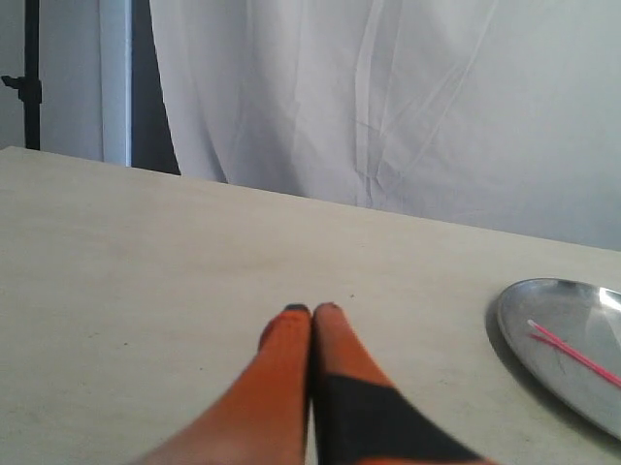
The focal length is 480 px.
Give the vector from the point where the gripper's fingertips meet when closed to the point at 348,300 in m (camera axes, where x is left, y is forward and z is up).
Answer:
(-0.038, 0.365, -0.060)

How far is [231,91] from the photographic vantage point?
2.573 ft

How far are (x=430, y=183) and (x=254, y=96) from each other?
328 millimetres

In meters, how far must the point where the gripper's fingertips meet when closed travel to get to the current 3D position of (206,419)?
0.054

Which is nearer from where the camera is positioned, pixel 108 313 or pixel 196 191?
pixel 108 313

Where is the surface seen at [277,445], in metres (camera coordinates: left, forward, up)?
(0.004, 0.062, -0.030)

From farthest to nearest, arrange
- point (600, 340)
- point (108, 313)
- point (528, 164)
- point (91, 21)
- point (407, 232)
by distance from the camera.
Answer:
point (91, 21) → point (528, 164) → point (407, 232) → point (600, 340) → point (108, 313)

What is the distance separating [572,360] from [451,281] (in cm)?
14.1

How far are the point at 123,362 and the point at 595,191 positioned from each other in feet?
2.511

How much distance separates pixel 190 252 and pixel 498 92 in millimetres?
526

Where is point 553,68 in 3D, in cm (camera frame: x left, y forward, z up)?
(-36.3, 71.9, 21.3)

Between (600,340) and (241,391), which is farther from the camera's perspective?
(600,340)

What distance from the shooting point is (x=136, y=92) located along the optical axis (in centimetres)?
101.5

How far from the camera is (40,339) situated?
37.2cm

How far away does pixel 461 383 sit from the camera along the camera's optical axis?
0.405 m

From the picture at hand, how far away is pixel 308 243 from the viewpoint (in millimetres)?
577

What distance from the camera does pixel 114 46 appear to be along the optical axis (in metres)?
0.960

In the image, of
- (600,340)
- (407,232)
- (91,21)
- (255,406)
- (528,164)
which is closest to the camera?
(255,406)

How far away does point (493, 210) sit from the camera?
0.827m

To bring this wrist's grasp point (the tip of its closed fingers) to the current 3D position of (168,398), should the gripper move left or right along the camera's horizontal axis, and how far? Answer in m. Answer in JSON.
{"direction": "left", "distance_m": 0.102}

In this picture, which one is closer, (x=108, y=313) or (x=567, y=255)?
(x=108, y=313)

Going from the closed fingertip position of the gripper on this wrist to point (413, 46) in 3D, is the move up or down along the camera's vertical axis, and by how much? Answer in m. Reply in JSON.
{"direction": "up", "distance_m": 0.279}

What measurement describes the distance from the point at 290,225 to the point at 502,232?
0.320 meters

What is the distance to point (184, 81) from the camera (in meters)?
0.794

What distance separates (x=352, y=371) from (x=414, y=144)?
0.734 metres

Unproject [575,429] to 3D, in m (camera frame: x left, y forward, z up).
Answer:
(-0.210, 0.379, -0.173)

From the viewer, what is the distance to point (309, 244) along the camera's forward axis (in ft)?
1.888
